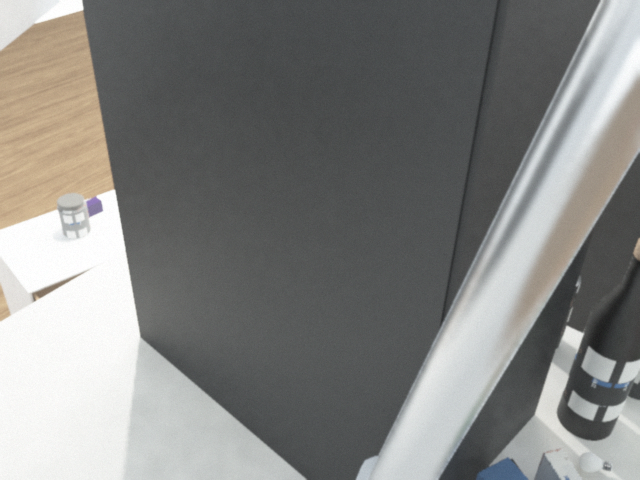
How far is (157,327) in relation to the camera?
1.002 m

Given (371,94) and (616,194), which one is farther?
(616,194)

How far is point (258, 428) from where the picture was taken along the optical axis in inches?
35.71

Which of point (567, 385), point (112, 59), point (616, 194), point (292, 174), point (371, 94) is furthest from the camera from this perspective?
point (616, 194)

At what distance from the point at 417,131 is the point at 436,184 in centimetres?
4.2

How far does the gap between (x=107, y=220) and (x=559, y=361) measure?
56.41 inches

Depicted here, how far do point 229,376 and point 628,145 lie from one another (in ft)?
2.128

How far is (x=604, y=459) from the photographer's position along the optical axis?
908 mm

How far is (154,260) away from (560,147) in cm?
64.6

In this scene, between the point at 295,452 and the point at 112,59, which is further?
the point at 295,452

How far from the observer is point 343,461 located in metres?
0.787

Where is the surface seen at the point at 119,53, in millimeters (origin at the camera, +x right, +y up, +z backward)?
(-218, 203, -754)

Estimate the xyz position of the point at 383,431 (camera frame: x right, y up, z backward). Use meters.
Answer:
(0.064, -0.194, -0.703)

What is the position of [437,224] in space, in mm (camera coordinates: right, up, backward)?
(90, 12, -531)

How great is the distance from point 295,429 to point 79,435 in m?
0.301

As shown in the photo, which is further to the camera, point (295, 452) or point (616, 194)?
point (616, 194)

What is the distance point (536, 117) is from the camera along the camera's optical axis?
0.523m

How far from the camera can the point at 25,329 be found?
42.25 inches

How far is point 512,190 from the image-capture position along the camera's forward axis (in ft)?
1.360

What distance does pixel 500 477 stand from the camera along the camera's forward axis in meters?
0.782

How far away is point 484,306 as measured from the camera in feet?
1.475

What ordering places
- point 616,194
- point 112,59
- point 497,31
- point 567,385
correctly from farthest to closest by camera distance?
point 616,194, point 567,385, point 112,59, point 497,31

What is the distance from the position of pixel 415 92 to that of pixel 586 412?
1.967 feet
